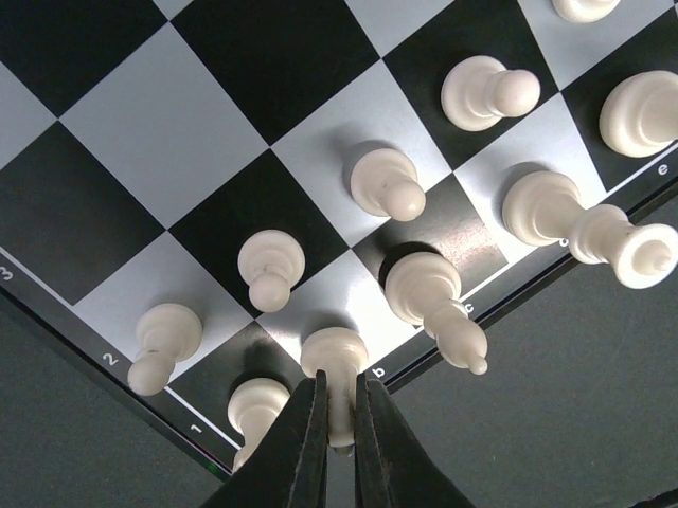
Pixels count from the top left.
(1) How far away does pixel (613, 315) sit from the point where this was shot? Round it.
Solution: 6 in
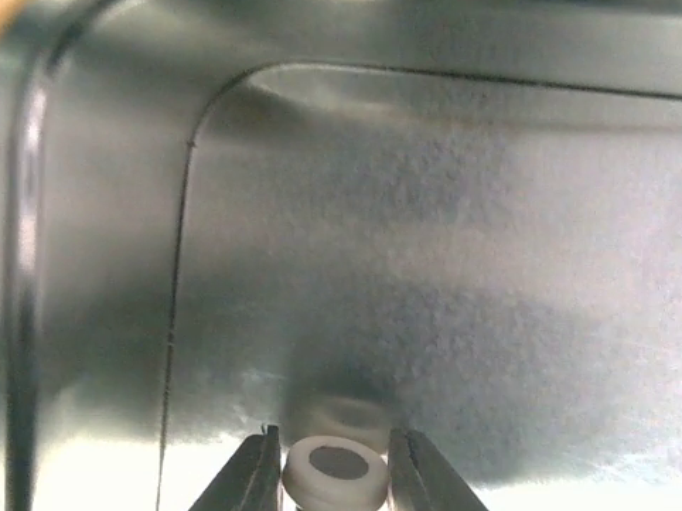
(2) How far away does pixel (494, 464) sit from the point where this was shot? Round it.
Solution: 4 in
